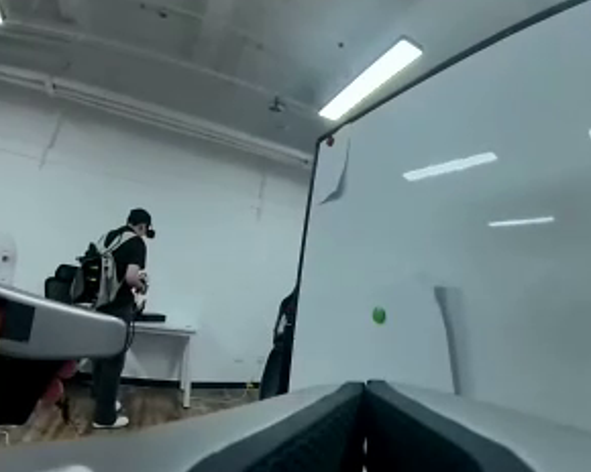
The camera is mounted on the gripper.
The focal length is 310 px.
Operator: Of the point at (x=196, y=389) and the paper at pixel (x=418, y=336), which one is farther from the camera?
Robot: the point at (x=196, y=389)
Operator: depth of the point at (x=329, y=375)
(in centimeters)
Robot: 63.8 centimeters
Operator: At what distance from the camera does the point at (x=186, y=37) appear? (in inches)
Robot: 117.5 inches
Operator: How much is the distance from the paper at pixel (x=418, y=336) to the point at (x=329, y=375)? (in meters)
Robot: 0.270 meters
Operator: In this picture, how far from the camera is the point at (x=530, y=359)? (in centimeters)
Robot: 28.1 centimeters
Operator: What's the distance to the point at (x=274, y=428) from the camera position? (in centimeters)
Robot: 7.5 centimeters
